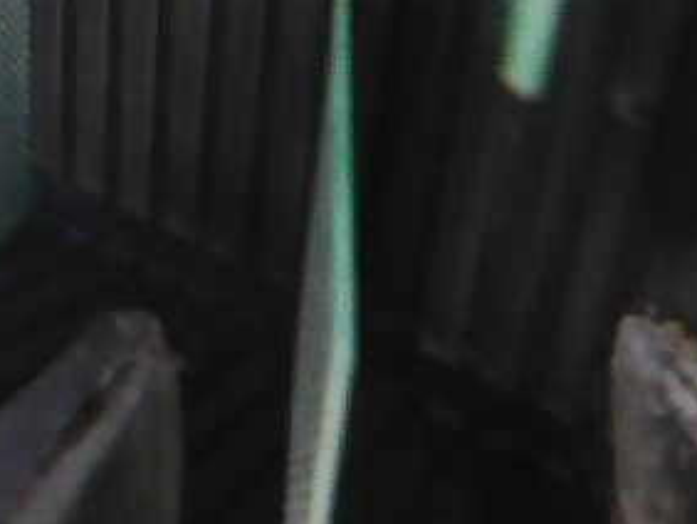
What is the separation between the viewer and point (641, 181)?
0.147m

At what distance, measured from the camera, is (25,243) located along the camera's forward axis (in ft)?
0.628

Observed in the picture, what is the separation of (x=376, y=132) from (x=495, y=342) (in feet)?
0.109

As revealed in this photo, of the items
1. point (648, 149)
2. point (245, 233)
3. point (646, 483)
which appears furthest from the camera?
point (245, 233)

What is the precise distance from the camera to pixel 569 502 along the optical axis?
0.168 metres

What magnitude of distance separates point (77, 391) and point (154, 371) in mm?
11

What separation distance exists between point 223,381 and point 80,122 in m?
0.046

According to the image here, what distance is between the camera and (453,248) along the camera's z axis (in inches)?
6.48

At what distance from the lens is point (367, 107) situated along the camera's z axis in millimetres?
161

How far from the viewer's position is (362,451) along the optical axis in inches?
6.73

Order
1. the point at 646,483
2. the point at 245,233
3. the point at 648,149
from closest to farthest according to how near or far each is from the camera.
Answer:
the point at 646,483, the point at 648,149, the point at 245,233

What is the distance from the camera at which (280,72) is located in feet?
0.540

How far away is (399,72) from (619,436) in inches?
2.25

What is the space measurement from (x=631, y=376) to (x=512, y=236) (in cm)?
4.6

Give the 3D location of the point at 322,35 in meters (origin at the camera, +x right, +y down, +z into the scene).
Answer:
(-0.003, -0.030, 0.159)

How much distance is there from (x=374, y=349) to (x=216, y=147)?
37 mm

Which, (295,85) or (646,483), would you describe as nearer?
(646,483)

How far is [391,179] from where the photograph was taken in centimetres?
16.4

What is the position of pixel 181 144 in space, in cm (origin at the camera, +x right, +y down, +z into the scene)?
(-2.5, -1.7, 17.8)

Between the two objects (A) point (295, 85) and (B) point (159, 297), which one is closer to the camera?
(A) point (295, 85)

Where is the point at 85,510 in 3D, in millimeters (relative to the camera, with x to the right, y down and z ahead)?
(-20, 18, 94)

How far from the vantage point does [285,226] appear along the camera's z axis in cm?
17.6

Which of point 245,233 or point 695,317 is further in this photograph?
point 245,233
